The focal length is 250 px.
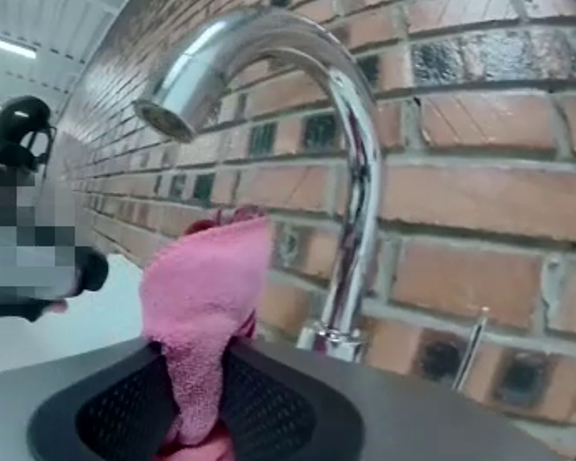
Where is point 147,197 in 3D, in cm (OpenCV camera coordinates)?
(-28.3, -6.7, 45.1)

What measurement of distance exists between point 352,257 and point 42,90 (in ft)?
16.585

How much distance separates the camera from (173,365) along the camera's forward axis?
0.278 feet

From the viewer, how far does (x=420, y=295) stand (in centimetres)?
20.0

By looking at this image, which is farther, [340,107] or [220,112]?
[220,112]

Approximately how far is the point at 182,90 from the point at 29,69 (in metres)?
4.545

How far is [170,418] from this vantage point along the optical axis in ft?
0.283

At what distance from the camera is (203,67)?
6.3 cm

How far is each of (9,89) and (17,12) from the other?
7.495 ft

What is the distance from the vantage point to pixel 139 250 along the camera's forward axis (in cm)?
44.0

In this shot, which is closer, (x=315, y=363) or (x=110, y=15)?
(x=315, y=363)

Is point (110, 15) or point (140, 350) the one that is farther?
point (110, 15)

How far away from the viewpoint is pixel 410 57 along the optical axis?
21.6cm

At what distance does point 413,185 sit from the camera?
212mm

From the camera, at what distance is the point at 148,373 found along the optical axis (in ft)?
0.234

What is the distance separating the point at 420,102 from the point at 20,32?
3.803m

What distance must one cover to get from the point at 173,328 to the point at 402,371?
193 mm

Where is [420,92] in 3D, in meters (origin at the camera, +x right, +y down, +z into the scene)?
(0.127, -0.120, 0.212)

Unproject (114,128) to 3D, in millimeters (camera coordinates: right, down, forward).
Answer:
(-565, -346, 659)

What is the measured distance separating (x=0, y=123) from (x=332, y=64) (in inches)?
25.70

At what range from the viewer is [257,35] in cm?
7.6

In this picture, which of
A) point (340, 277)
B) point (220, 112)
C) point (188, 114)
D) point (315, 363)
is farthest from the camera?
point (220, 112)

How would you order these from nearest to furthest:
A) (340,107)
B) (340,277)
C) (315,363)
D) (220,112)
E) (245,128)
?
(315,363)
(340,107)
(340,277)
(245,128)
(220,112)
